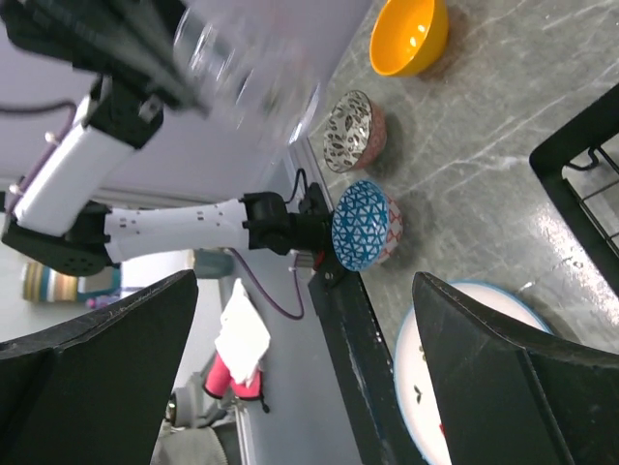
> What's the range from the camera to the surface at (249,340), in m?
About 0.851 m
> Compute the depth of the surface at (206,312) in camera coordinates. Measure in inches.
About 47.4 in
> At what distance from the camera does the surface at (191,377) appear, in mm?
About 1141 mm
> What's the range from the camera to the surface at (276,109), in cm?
About 16.8 cm
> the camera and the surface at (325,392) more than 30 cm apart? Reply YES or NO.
YES
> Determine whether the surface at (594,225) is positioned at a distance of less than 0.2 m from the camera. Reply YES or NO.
NO
